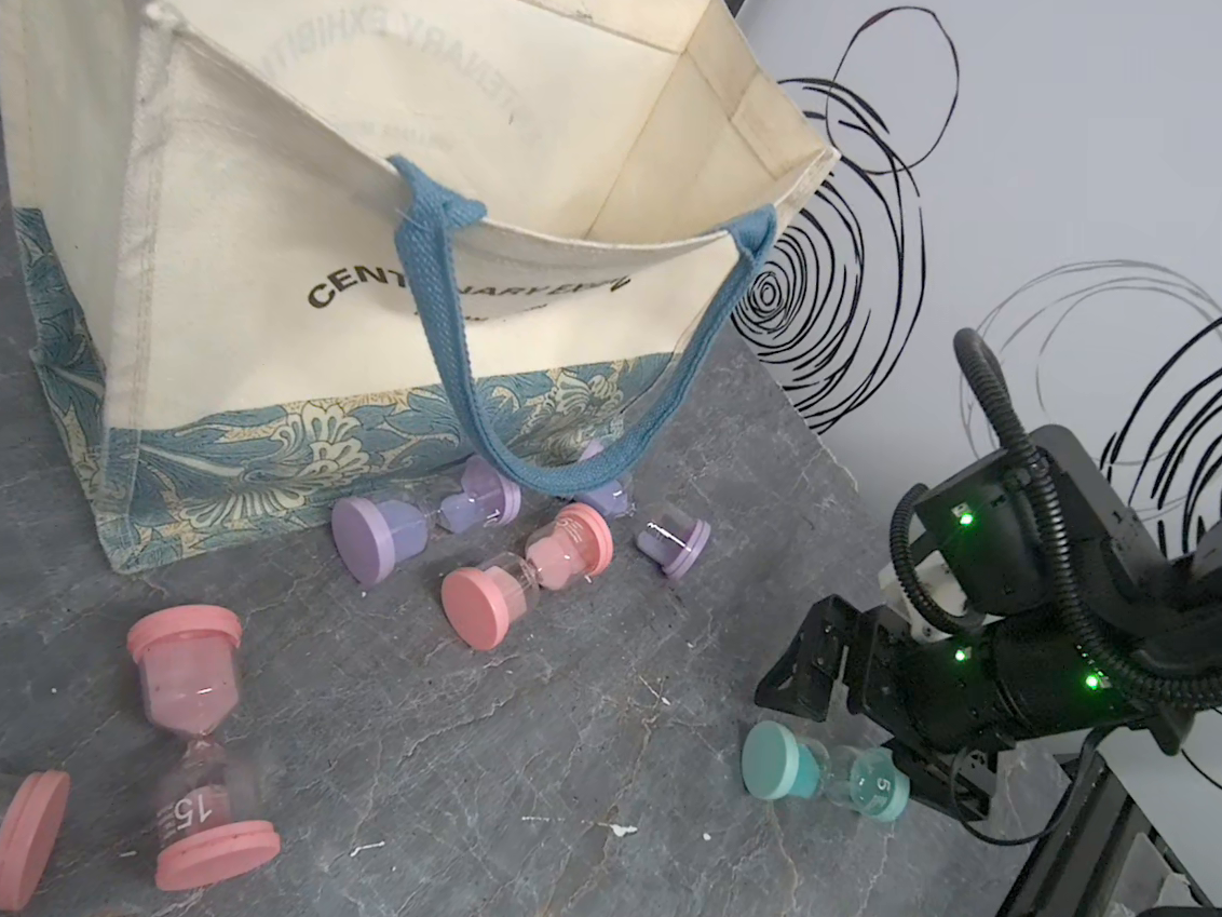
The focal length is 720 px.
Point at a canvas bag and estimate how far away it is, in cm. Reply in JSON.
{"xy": [434, 223], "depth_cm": 22.2}
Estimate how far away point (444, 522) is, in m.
0.42
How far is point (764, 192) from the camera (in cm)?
39.5
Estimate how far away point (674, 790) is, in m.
0.42
